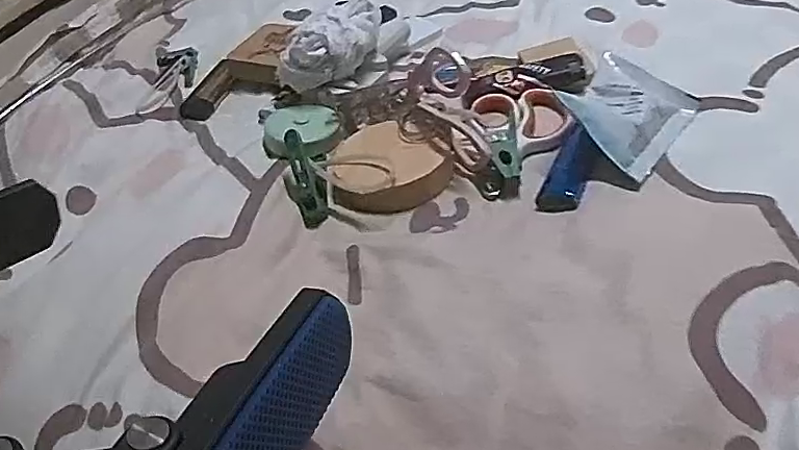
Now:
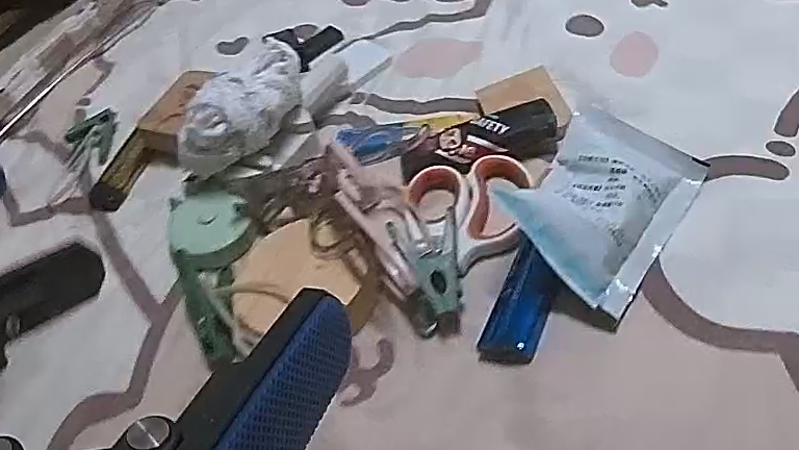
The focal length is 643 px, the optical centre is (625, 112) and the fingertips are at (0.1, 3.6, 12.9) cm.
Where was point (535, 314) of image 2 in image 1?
[578, 180]
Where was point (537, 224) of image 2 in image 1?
[584, 114]
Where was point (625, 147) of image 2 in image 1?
[641, 82]
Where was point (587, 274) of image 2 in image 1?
[618, 152]
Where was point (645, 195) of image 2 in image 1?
[656, 110]
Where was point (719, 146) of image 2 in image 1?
[708, 89]
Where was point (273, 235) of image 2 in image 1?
[363, 131]
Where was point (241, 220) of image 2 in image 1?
[333, 122]
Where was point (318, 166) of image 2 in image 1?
[404, 84]
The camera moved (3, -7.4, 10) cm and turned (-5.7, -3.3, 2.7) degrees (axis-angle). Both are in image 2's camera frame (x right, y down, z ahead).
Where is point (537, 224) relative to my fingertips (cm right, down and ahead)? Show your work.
Match in image 1: (584, 114)
Lens distortion: small
With the camera's turn undone = (584, 114) rotated by (5.7, 3.3, -2.7) degrees = (620, 51)
Shift in y = 51 - 224 = -173 px
Pixels from centre = 51 - 112 = -61 px
Depth = (focal length * move down - pixels from centre * move ahead) / shift = (643 * (-7.4) - (-61) * 10) / (-173) = (-4758.2 - (-610)) / (-173) = -4148.2 / (-173) = 24.0 cm
Right of the camera = (x - centre x) * depth / focal length = (537 - 625) * 24.0 / 643 = -3.3 cm
Down from the camera = (y - centre y) * depth / focal length = (224 - 112) * 24.0 / 643 = 4.2 cm
Offset = (right, down, depth) - fingertips = (-3.3, 4.2, 24.0) - (0.1, 3.6, 12.9) = (-3.4, 0.6, 11.1) cm
Would closing now pinch that exact spot? no
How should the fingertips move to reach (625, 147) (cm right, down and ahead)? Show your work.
Match in image 1: (641, 82)
Lens distortion: small
With the camera's turn undone = (641, 82) rotated by (5.7, 3.3, -2.7) degrees = (676, 16)
Shift in y = 16 - 147 = -131 px
Pixels from centre = 16 - 112 = -96 px
Depth = (focal length * move down - pixels from centre * move ahead) / shift = (643 * (-7.4) - (-96) * 10) / (-131) = (-4758.2 - (-960)) / (-131) = -3798.2 / (-131) = 29.0 cm
Right of the camera = (x - centre x) * depth / focal length = (625 - 625) * 29.0 / 643 = 0.0 cm
Down from the camera = (y - centre y) * depth / focal length = (147 - 112) * 29.0 / 643 = 1.6 cm
Offset = (right, down, depth) - fingertips = (0.0, 1.6, 29.0) - (0.1, 3.6, 12.9) = (-0.1, -2.0, 16.1) cm
Would closing now pinch that exact spot? no
